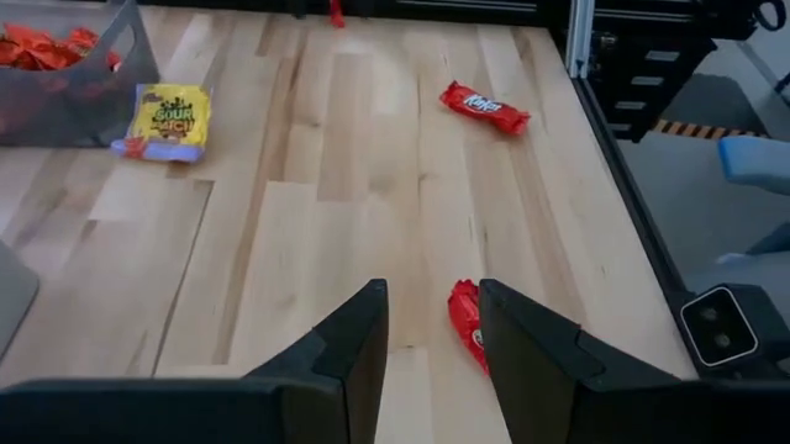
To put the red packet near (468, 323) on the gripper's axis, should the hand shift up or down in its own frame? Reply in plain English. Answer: In the gripper frame, the vertical direction toward the red packet near (468, 323) is down.
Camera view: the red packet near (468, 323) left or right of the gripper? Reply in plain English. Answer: Looks like right.
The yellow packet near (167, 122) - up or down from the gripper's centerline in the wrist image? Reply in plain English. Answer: Head up to aim at the yellow packet near (167, 122).
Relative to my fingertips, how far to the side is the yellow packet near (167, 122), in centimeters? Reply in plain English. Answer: It comes to 21.8 centimetres left.
